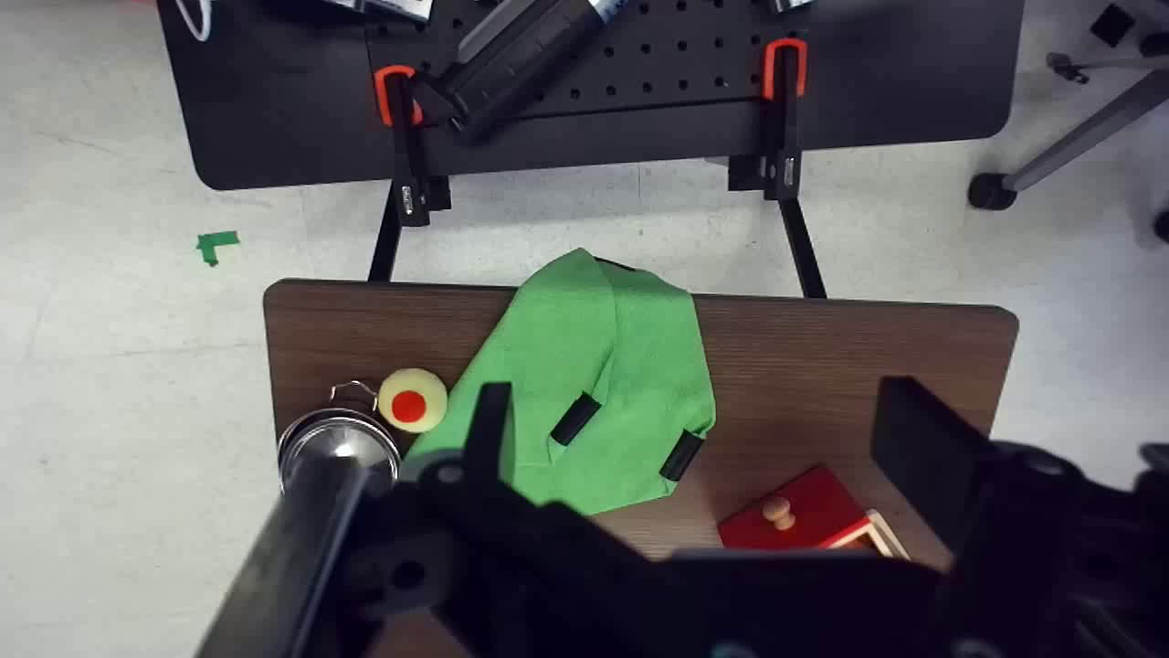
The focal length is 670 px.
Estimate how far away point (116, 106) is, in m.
1.203
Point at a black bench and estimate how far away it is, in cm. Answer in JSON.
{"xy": [283, 138], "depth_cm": 51.2}
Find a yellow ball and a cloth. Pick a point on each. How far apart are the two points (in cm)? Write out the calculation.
Yellow ball: pixel (412, 401), depth ≈ 55.9 cm
Cloth: pixel (549, 330), depth ≈ 56.1 cm
Gap in the image plane ≈ 12.9 cm
Depth gap = 56.1 − 55.9 = 0.2 cm
Straight-line distance = √(gap in the image plane² + depth gap²) = √(12.9² + 0.2²) = 12.9 cm
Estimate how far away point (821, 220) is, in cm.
127.0
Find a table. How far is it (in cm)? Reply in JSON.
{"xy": [795, 366], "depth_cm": 57.4}
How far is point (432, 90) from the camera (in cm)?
48.9
